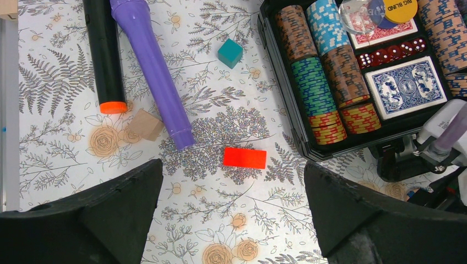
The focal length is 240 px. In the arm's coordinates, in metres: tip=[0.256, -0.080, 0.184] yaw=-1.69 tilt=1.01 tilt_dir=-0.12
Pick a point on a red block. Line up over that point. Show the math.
Red block: at (244, 158)
Where the gripper would land: (231, 166)
Error right in the image ~ 0.017 m
Error up in the image ~ 0.011 m
Image right, in the arm's axes = (cos(yaw), sin(yaw)) = (cos(-1.69), sin(-1.69)) = (-0.119, -0.993)
Image up, in the arm's axes = (-sin(yaw), cos(yaw)) = (0.993, -0.119)
Move = error right * image right + error up * image up = 0.017 * (-0.119, -0.993) + 0.011 * (0.993, -0.119) = (0.009, -0.018) m
New position = tip + move = (0.256, -0.080) + (0.009, -0.018) = (0.265, -0.098) m
Distance to move = sqrt(0.009**2 + (-0.018)**2) = 0.02012 m
Lined up before moving (within 0.02 m)? 0.02012 >= 0.02, so no
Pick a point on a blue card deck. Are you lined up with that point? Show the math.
Blue card deck: at (406, 88)
Where the gripper would land: (231, 166)
Error right in the image ~ 0.229 m
Error up in the image ~ 0.103 m
Image right, in the arm's axes = (cos(yaw), sin(yaw)) = (cos(-1.69), sin(-1.69)) = (-0.119, -0.993)
Image up, in the arm's axes = (-sin(yaw), cos(yaw)) = (0.993, -0.119)
Move = error right * image right + error up * image up = 0.229 * (-0.119, -0.993) + 0.103 * (0.993, -0.119) = (0.075, -0.240) m
New position = tip + move = (0.256, -0.080) + (0.075, -0.240) = (0.331, -0.320) m
Distance to move = sqrt(0.075**2 + (-0.240)**2) = 0.251 m
Lined up (within 0.02 m)? 0.251 >= 0.02, so no
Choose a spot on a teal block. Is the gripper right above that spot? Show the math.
Teal block: at (229, 52)
Where the gripper would land: (231, 166)
Error right in the image ~ -0.004 m
Error up in the image ~ 0.151 m
Image right, in the arm's axes = (cos(yaw), sin(yaw)) = (cos(-1.69), sin(-1.69)) = (-0.119, -0.993)
Image up, in the arm's axes = (-sin(yaw), cos(yaw)) = (0.993, -0.119)
Move = error right * image right + error up * image up = -0.004 * (-0.119, -0.993) + 0.151 * (0.993, -0.119) = (0.150, -0.014) m
New position = tip + move = (0.256, -0.080) + (0.150, -0.014) = (0.406, -0.094) m
Distance to move = sqrt(0.150**2 + (-0.014)**2) = 0.151 m
Lined up (within 0.02 m)? 0.151 >= 0.02, so no
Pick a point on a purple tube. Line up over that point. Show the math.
Purple tube: at (140, 26)
Where the gripper would land: (231, 166)
Error right in the image ~ -0.119 m
Error up in the image ~ 0.179 m
Image right, in the arm's axes = (cos(yaw), sin(yaw)) = (cos(-1.69), sin(-1.69)) = (-0.119, -0.993)
Image up, in the arm's axes = (-sin(yaw), cos(yaw)) = (0.993, -0.119)
Move = error right * image right + error up * image up = -0.119 * (-0.119, -0.993) + 0.179 * (0.993, -0.119) = (0.192, 0.097) m
New position = tip + move = (0.256, -0.080) + (0.192, 0.097) = (0.448, 0.017) m
Distance to move = sqrt(0.192**2 + 0.097**2) = 0.215 m
Lined up before moving (within 0.02 m)? 0.215 >= 0.02, so no
